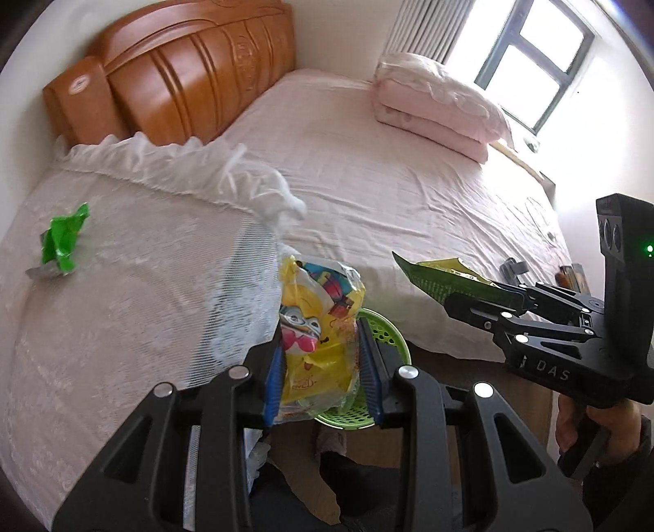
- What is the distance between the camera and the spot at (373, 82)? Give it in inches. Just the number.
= 46.6
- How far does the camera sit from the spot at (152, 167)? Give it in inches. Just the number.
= 11.1
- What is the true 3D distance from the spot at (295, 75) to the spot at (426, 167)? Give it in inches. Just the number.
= 38.8
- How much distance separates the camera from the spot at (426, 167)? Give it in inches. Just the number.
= 36.5
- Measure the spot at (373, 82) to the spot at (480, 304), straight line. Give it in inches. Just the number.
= 60.5
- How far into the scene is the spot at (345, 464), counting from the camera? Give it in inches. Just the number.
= 23.3
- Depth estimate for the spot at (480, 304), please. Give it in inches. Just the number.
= 5.5
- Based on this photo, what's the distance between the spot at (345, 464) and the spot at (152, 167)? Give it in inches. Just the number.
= 34.2
